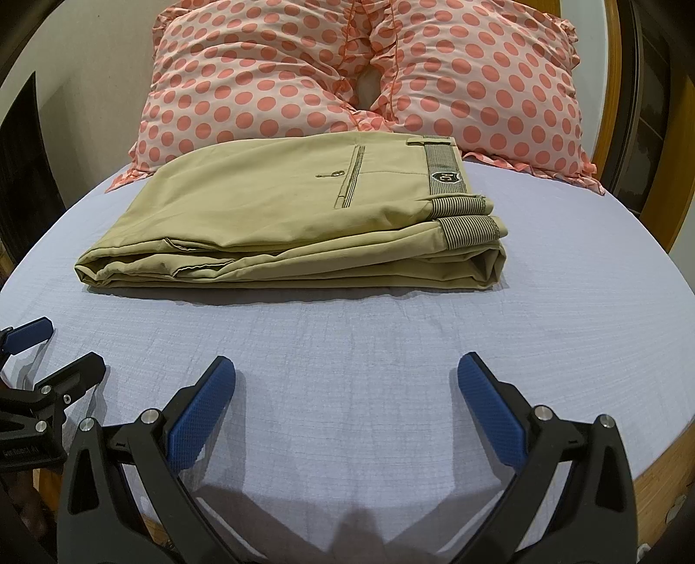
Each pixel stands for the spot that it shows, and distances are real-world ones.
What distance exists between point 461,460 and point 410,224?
11.7cm

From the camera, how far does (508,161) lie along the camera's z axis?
33.3cm

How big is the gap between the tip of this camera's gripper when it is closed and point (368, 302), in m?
0.03

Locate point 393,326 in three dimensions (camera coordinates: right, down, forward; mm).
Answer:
(24, 22, 132)

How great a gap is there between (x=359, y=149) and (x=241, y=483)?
28.6cm

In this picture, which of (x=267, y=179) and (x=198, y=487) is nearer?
(x=198, y=487)

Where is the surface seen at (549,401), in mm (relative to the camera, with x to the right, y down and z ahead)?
(100, 59, 94)

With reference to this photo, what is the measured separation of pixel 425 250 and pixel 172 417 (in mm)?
130

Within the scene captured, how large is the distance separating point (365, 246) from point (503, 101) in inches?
14.10

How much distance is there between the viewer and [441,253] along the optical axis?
0.446 ft

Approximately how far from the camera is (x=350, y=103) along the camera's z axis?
432 millimetres

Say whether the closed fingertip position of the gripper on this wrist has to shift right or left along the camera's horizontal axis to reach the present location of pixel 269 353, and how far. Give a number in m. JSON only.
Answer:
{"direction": "left", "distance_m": 0.038}

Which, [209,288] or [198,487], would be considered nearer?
[198,487]

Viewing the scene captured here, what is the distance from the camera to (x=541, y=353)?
0.374ft

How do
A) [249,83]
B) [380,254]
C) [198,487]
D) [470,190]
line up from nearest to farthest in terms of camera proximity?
1. [198,487]
2. [380,254]
3. [470,190]
4. [249,83]

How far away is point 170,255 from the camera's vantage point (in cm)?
13.3

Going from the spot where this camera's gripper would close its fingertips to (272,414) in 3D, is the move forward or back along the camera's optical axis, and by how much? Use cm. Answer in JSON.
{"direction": "back", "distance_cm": 2.9}

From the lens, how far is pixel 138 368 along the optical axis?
10.9 centimetres

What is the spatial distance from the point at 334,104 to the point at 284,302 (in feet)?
1.26

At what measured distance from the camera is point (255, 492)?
0.244 feet

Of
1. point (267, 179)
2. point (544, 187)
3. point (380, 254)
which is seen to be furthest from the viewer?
point (544, 187)

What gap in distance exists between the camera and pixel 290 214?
0.544 feet

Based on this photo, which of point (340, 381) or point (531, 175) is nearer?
point (340, 381)

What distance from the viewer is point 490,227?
130 millimetres

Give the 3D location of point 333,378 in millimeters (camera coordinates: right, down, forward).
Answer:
(-6, 42, 112)

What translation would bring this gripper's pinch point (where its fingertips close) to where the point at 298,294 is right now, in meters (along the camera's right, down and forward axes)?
(-0.029, -0.030, 0.020)

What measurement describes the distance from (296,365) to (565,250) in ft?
0.79
